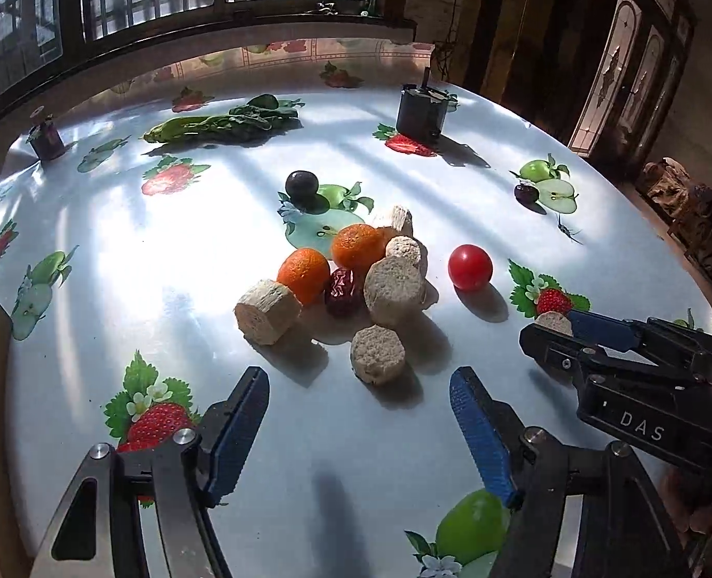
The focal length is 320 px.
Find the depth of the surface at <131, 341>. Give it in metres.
Its depth is about 0.154 metres.
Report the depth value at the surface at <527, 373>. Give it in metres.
Looks like 0.166 metres.
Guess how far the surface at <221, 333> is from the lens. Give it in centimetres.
16.6 centimetres from the camera.
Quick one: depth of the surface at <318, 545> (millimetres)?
About 104 millimetres from the camera.
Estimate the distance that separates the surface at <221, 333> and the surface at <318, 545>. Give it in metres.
I'd say 0.121 metres.
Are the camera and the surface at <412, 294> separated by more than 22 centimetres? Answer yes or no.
No.
